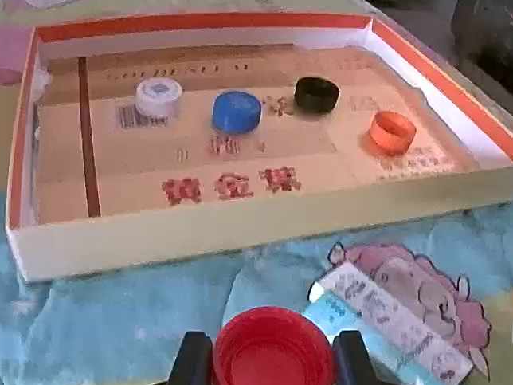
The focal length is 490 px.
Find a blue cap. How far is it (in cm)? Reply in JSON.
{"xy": [236, 111], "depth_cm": 29.1}
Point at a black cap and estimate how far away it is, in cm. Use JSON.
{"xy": [317, 96], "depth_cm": 32.0}
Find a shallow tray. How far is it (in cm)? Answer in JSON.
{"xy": [248, 232], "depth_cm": 22.7}
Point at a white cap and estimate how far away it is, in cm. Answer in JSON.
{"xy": [157, 100], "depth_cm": 28.6}
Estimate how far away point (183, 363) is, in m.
0.104
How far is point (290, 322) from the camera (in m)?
0.119
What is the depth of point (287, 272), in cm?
22.8
